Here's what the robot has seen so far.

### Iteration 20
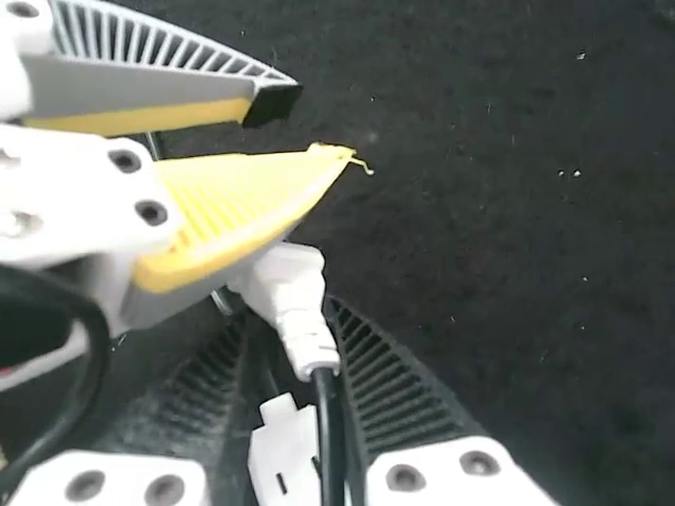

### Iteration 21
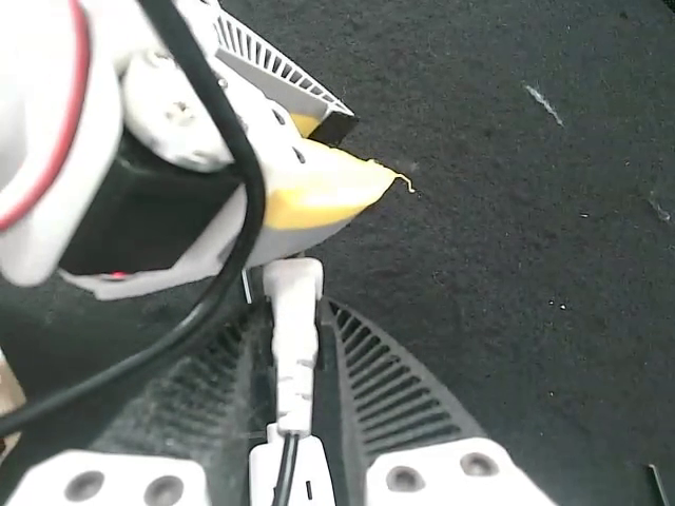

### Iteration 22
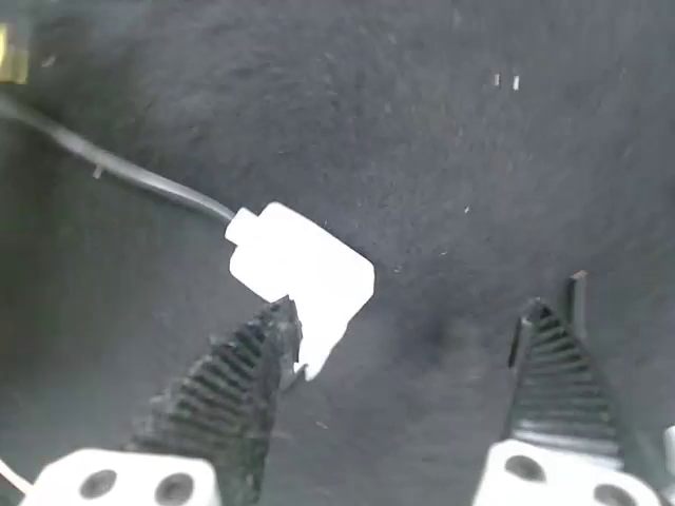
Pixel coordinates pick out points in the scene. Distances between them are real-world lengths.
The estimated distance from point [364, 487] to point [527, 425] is 17.1 cm.
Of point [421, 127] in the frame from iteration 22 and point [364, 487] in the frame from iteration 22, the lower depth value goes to point [421, 127] in the frame from iteration 22.
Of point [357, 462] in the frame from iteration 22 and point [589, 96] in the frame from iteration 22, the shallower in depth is point [589, 96] in the frame from iteration 22.
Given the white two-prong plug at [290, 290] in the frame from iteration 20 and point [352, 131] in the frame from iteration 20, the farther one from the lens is point [352, 131] in the frame from iteration 20.
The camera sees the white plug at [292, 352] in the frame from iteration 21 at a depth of 11.7 cm.
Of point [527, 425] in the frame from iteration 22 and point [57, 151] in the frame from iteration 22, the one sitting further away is point [57, 151] in the frame from iteration 22.
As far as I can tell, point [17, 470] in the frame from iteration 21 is 17.6 cm from the camera.
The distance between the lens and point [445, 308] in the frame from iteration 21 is 23.4 cm.
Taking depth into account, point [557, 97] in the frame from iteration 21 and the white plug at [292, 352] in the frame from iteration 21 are 27.2 cm apart.
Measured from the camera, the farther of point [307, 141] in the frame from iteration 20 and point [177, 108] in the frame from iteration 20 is point [307, 141] in the frame from iteration 20.
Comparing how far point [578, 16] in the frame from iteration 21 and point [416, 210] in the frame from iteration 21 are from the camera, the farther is point [578, 16] in the frame from iteration 21.
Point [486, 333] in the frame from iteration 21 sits 23.2 cm from the camera.
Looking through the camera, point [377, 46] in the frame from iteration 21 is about 29.2 cm away.
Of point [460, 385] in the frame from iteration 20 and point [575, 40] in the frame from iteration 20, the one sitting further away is point [575, 40] in the frame from iteration 20.
